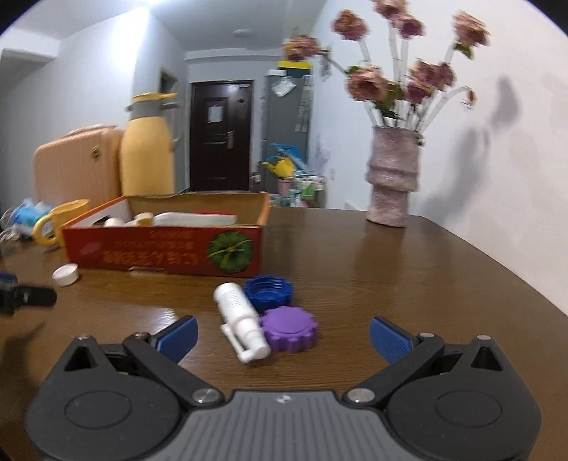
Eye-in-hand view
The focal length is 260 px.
1. In this picture, how far from the camera is point (155, 97)?
Looks like 19.0 in.
2. quick q: point (107, 365) farther from cam than point (276, 157)?
no
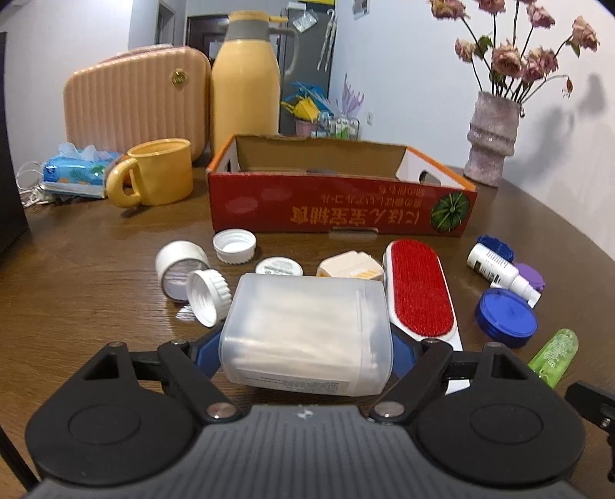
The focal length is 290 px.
3. In this picture, how far from the camera is point (139, 226)?
Looks like 12.2 in.
4. quick q: point (163, 82) farther from cam than point (203, 293)?
yes
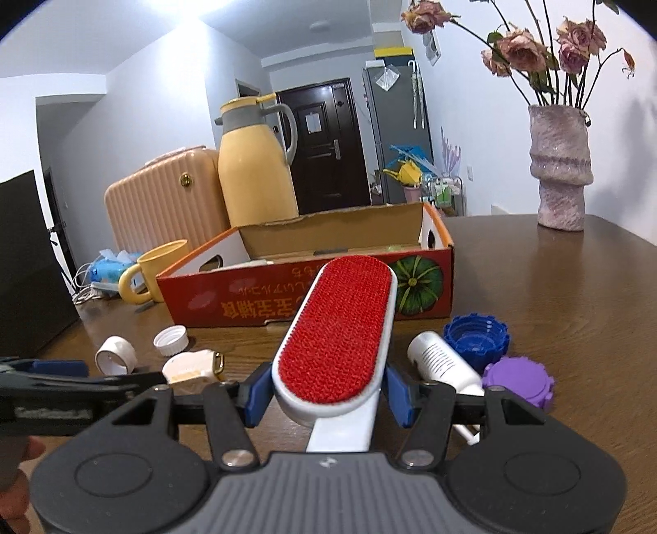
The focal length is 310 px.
5. In this picture, how far from the camera is point (433, 240)?
Looks like 14.4 in.
6. quick q: point (300, 153) farther from cam than point (151, 109)?
yes
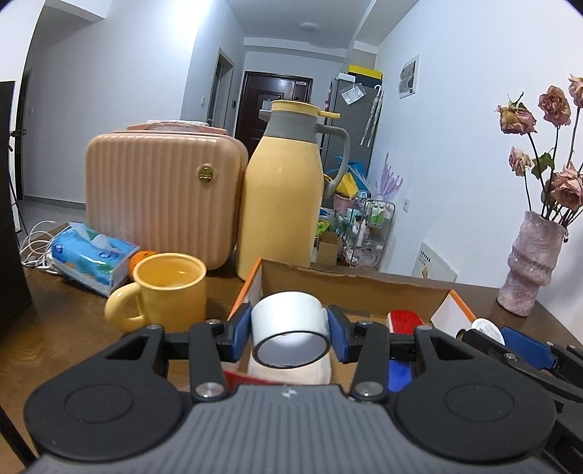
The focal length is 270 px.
7. In this picture, how far from the camera is point (343, 252)?
Looks like 89.9 in.
8. quick q: point (428, 167) farther from cam than point (301, 109)?
yes
